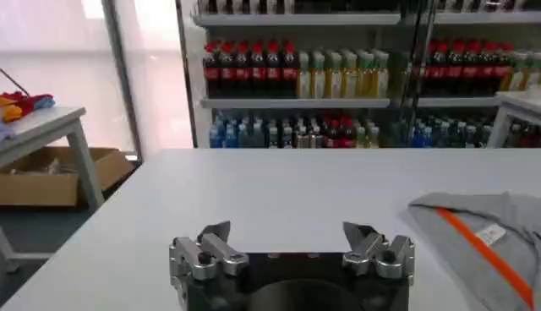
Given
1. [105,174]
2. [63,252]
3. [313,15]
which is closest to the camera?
[63,252]

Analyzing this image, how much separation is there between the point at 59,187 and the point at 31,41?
99.6 cm

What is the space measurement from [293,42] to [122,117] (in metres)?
1.34

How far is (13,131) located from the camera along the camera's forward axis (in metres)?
0.72

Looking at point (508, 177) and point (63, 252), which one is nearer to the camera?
point (63, 252)

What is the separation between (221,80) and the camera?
1.30 m

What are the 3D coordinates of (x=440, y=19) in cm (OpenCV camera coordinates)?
(72.0, -59.2, 117.5)

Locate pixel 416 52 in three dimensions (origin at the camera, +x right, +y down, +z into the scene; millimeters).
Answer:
(584, -428, 1116)

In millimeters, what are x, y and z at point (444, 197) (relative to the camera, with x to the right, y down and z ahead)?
(272, 60, 436)

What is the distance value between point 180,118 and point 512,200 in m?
1.91

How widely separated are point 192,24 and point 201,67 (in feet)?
0.60

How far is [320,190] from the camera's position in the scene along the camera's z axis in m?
0.46

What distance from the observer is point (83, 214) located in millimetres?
1717

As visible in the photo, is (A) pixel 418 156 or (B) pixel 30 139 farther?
(B) pixel 30 139

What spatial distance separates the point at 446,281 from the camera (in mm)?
294

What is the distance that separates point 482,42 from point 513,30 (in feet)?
1.28

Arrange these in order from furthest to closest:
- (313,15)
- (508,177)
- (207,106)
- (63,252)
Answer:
(207,106) → (313,15) → (508,177) → (63,252)

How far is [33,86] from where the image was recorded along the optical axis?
1938 millimetres

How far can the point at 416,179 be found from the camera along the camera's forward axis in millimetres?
489

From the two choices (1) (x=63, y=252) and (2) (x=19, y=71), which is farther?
(2) (x=19, y=71)

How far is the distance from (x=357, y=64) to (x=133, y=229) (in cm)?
121.9

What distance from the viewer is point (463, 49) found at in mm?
1260

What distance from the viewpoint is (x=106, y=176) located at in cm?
186.7
